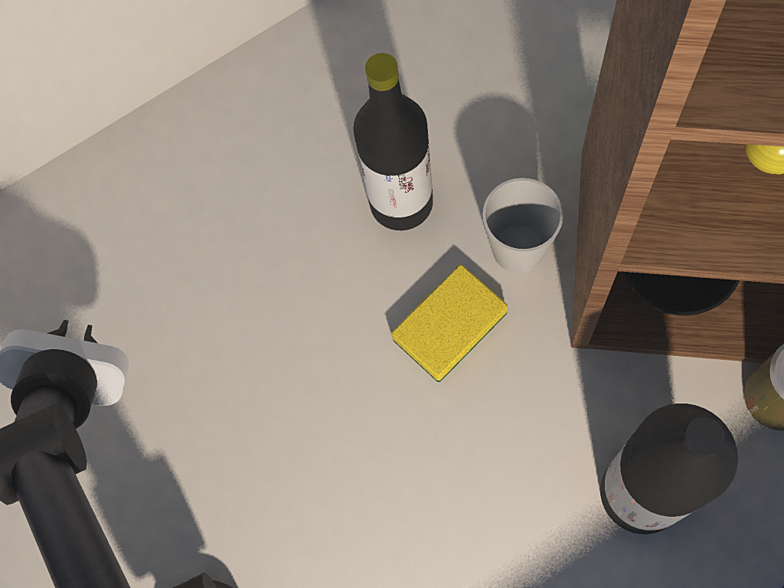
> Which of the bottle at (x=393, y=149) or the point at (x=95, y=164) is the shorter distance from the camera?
bottle at (x=393, y=149)
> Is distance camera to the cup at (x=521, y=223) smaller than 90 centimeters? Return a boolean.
false
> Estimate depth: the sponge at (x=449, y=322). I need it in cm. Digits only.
114.9
